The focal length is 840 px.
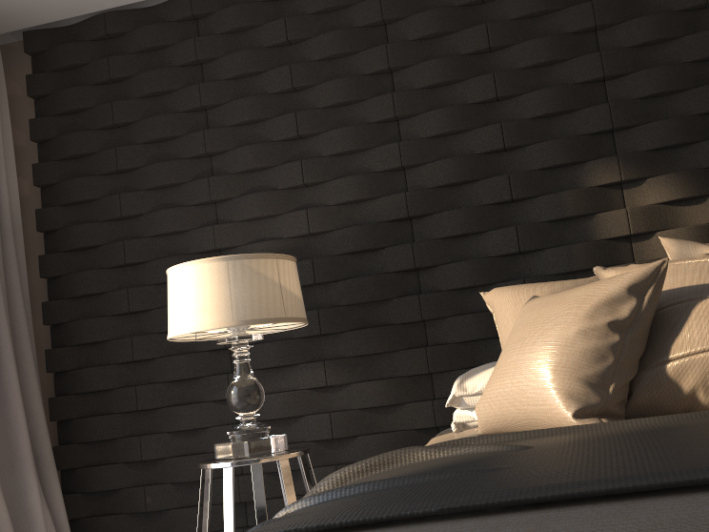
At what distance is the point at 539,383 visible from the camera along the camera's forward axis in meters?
1.93

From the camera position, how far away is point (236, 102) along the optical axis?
11.3ft

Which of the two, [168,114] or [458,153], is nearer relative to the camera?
[458,153]

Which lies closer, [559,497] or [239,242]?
[559,497]

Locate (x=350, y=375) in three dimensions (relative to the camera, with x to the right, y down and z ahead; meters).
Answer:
(-0.02, 0.42, 3.21)

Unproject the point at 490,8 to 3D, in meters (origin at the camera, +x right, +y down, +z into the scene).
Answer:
(0.53, -1.00, 3.24)

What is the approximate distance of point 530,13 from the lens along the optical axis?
3.16m

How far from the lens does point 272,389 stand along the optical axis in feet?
10.8

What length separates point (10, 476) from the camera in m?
3.22

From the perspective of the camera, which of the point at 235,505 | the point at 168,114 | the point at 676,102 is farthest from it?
the point at 168,114

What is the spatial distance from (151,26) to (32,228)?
102 cm

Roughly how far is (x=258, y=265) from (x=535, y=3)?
148 cm

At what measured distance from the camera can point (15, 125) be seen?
3.82 meters

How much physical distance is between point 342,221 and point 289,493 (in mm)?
1128

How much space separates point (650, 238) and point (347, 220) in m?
1.14

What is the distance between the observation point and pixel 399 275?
3.21m

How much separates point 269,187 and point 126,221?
65 cm

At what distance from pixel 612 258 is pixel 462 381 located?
0.79 metres

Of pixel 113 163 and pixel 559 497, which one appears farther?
pixel 113 163

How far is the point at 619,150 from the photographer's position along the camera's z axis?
3.05 meters

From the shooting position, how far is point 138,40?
11.8 ft

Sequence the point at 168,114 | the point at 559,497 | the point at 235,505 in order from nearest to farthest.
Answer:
the point at 559,497 < the point at 235,505 < the point at 168,114

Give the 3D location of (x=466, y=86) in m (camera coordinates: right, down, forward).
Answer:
(0.43, -0.69, 3.21)
